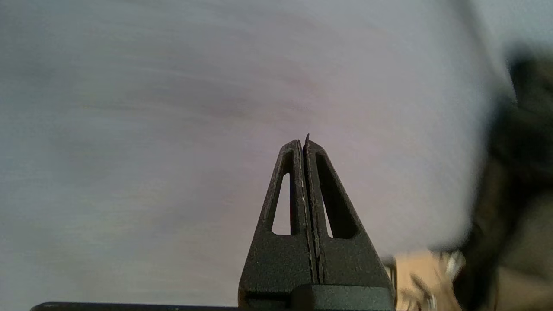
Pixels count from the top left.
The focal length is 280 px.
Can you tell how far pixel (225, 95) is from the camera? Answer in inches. 5.6 in.
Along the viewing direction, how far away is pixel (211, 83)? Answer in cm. 13.7 cm.
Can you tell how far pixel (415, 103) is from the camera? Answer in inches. 7.7 in.
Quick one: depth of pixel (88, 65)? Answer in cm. 11.7 cm.
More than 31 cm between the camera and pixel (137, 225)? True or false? False.
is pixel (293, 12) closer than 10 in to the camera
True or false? True.
